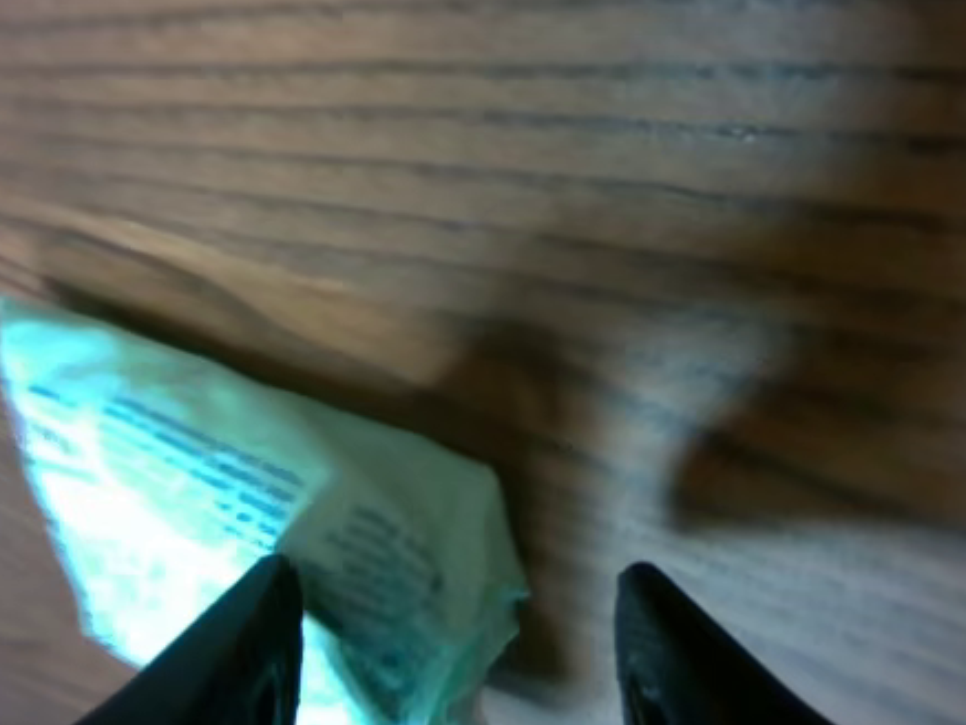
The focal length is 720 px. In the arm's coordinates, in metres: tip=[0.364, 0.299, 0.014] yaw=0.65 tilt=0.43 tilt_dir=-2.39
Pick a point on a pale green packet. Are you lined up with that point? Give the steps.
Pale green packet: at (202, 471)
Going straight down, the gripper lands at: (487, 578)
Error right in the image ≈ -0.045 m
Error up in the image ≈ 0.007 m
Image right, in the arm's axes = (cos(yaw), sin(yaw)) = (cos(0.65), sin(0.65)) = (0.796, 0.605)
Image up, in the arm's axes = (-sin(yaw), cos(yaw)) = (-0.605, 0.796)
Move = error right × image right + error up × image up = -0.045 × (0.796, 0.605) + 0.007 × (-0.605, 0.796) = (-0.040, -0.022) m
New position = tip + move = (0.364, 0.299) + (-0.040, -0.022) = (0.324, 0.277) m
Length of the move = √((-0.040)² + (-0.022)²) = 0.046 m
Lined up (within 0.02 m)? 0.046 ≥ 0.02, so no
